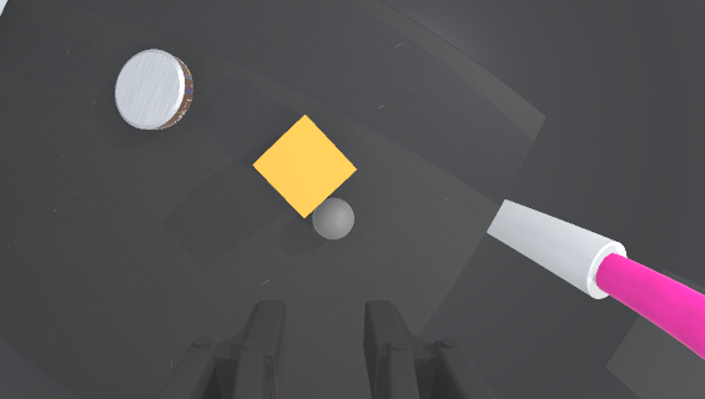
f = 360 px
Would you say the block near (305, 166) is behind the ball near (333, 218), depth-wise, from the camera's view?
No
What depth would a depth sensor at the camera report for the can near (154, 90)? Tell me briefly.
The depth is 30.8 centimetres.
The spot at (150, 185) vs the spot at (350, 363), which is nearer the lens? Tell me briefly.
I'd say the spot at (150, 185).
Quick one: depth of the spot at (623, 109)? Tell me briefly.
Maybe 111.6 centimetres.
